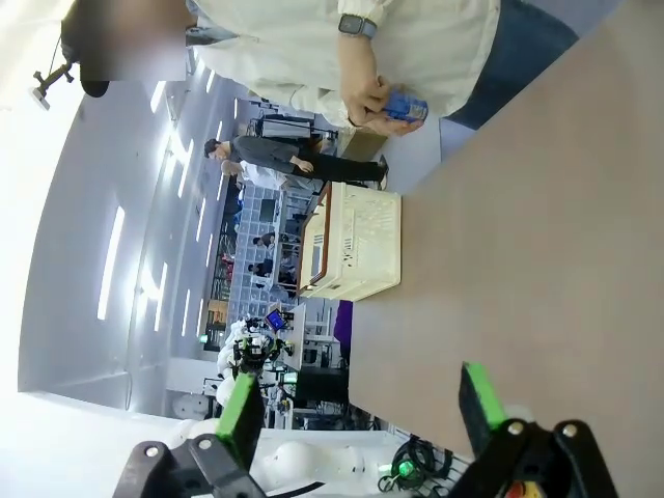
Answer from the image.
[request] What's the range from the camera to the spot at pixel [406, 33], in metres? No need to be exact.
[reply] 0.61 m.
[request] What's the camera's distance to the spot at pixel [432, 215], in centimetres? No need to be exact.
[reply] 83 cm.
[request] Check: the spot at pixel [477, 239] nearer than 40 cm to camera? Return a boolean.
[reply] False
